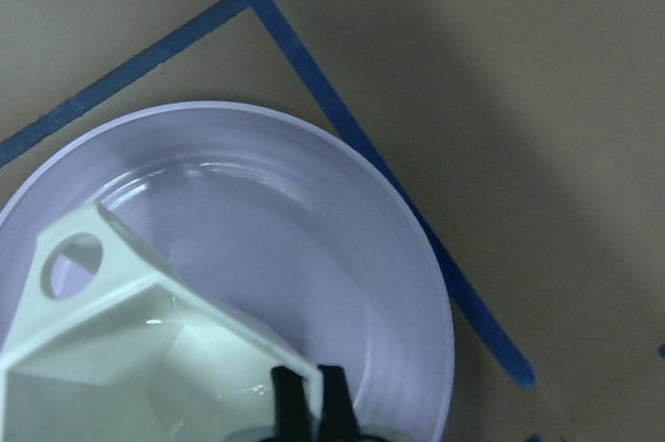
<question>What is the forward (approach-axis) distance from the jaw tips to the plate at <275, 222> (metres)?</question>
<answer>0.097 metres</answer>
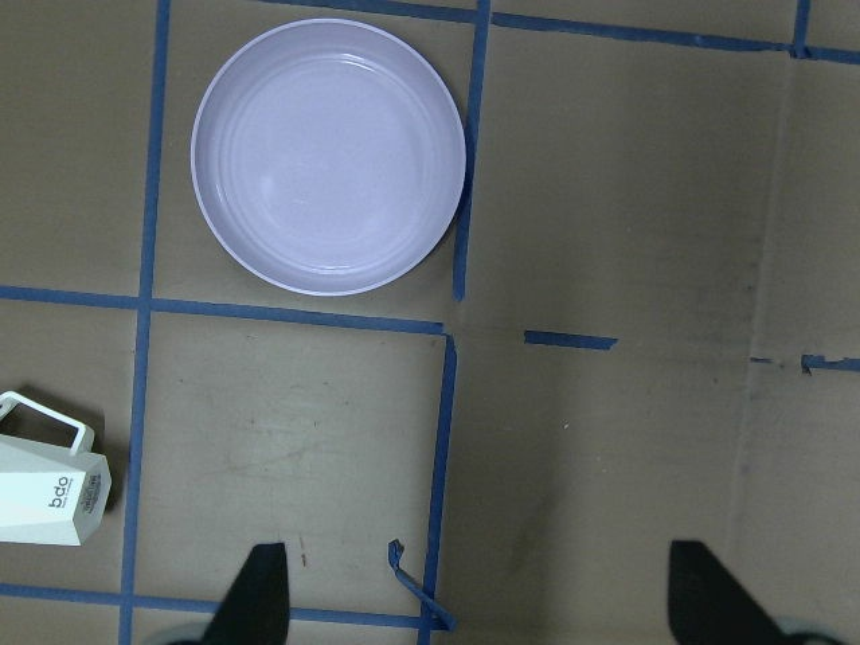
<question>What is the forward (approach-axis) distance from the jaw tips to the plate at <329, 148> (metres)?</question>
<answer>0.330 metres</answer>
